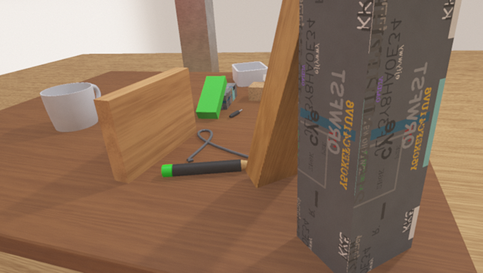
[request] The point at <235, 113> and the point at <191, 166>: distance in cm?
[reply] about 23 cm
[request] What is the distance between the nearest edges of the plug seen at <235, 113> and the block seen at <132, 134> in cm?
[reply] about 8 cm
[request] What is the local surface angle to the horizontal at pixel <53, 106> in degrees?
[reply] about 87 degrees
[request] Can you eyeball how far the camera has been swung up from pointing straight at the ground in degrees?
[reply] about 66 degrees
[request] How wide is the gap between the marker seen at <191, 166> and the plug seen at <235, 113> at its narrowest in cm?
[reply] about 20 cm
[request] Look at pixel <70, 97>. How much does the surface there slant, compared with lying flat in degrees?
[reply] about 90 degrees
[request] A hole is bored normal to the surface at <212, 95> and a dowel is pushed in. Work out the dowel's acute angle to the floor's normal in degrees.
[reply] about 30 degrees
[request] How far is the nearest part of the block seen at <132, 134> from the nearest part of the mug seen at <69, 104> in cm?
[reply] about 20 cm
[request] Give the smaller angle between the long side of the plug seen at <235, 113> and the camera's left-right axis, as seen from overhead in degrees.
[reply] about 57 degrees
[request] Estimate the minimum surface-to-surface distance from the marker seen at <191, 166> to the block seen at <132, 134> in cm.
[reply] about 3 cm
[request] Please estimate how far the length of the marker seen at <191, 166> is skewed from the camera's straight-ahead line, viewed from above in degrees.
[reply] about 89 degrees
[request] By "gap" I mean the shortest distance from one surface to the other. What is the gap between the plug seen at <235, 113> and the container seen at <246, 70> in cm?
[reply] about 19 cm
